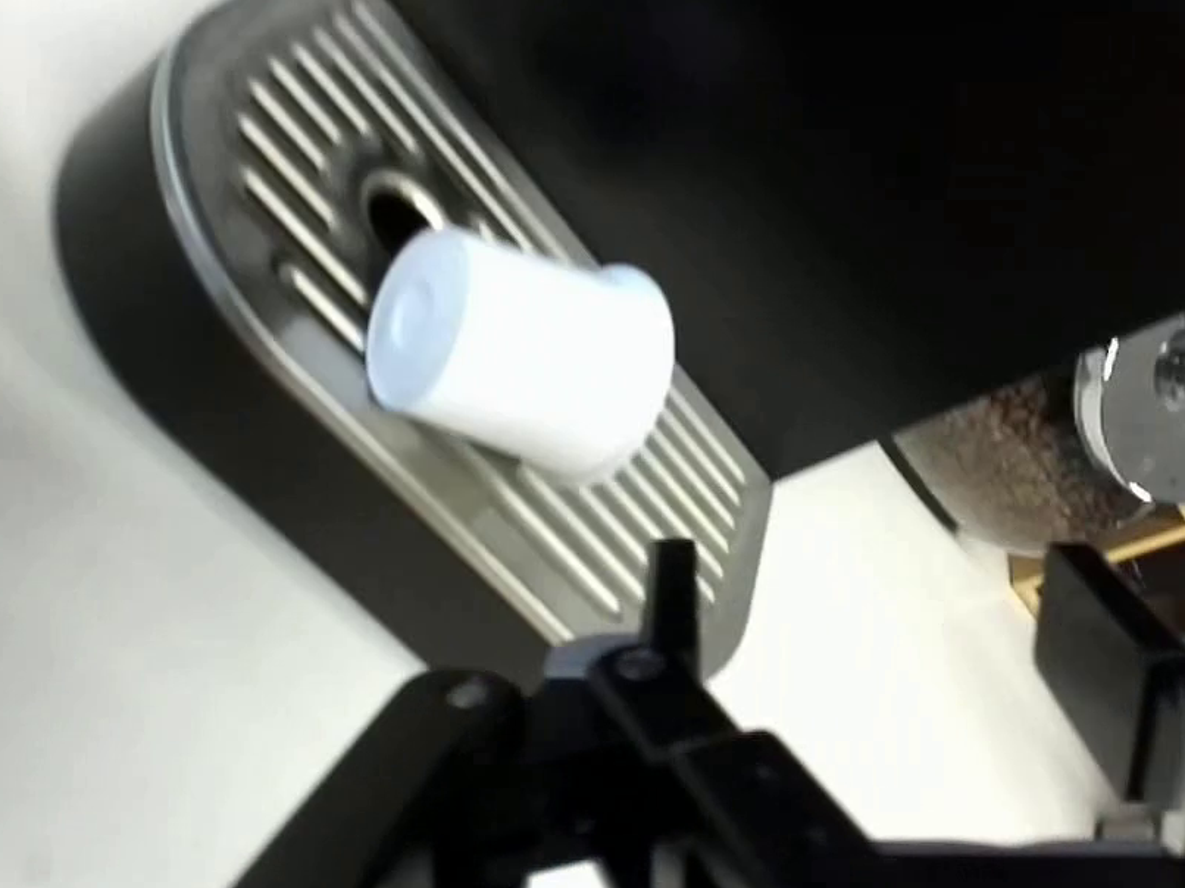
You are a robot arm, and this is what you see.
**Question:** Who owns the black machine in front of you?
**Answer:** I can't tell from the photo

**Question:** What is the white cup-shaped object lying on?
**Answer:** A slotted metal tray

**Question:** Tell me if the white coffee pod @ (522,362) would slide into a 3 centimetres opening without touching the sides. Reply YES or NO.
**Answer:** NO

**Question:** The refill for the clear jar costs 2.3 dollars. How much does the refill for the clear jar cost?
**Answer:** The refill costs 2.3 dollars.

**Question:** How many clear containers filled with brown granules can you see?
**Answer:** One

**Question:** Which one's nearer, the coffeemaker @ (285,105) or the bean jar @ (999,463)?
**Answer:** the coffeemaker

